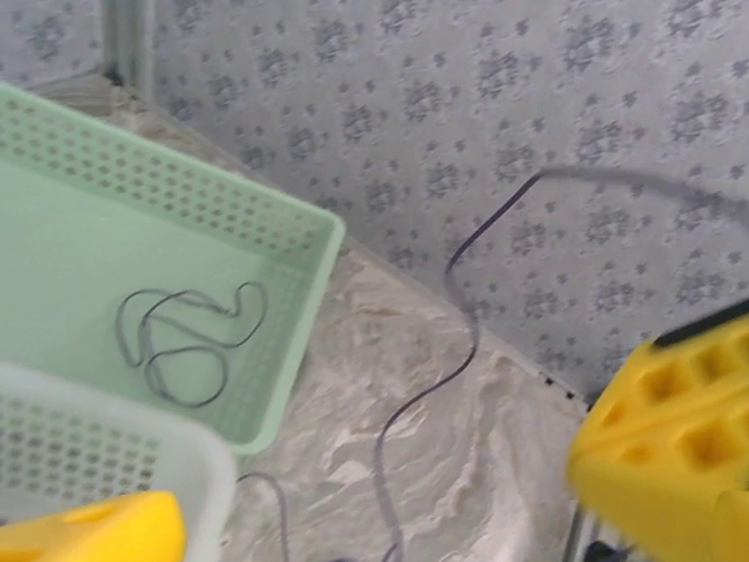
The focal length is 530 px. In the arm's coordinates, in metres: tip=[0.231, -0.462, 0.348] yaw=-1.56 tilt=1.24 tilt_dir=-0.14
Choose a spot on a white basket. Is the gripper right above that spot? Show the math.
White basket: at (78, 446)
Where the gripper would land: below the picture
Gap right in the picture ≈ -0.128 m
Gap up in the picture ≈ 0.123 m
Picture right, in the arm's axes = (cos(yaw), sin(yaw)) = (cos(-1.56), sin(-1.56)) = (0.011, -1.000)
Picture up, in the arm's axes = (-sin(yaw), cos(yaw)) = (1.000, 0.011)
Move = gap right * picture right + gap up * picture up = -0.128 * (0.011, -1.000) + 0.123 * (1.000, 0.011) = (0.122, 0.129) m
New position = tip + move = (0.231, -0.462) + (0.122, 0.129) = (0.353, -0.333) m
Length of the move = sqrt(0.122^2 + 0.129^2) = 0.178 m
Lined up (within 0.02 m)? 0.178 >= 0.02, so no
